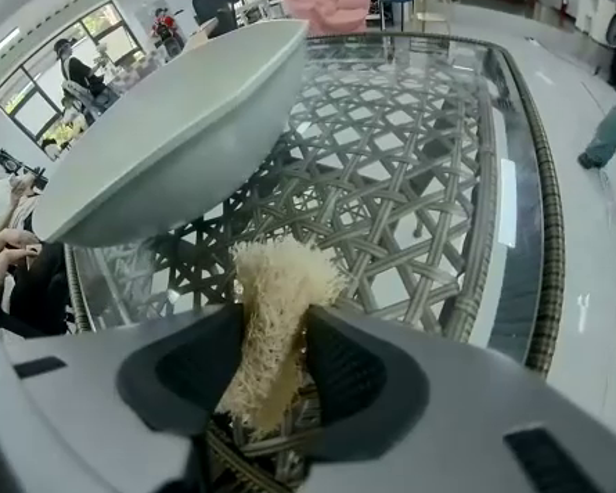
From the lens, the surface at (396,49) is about 24.5 centimetres away.
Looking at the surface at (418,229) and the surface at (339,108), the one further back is the surface at (339,108).
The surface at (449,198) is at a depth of 13.9 centimetres.
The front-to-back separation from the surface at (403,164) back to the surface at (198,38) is 3.7 centimetres.
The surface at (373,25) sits 188.2 centimetres from the camera.
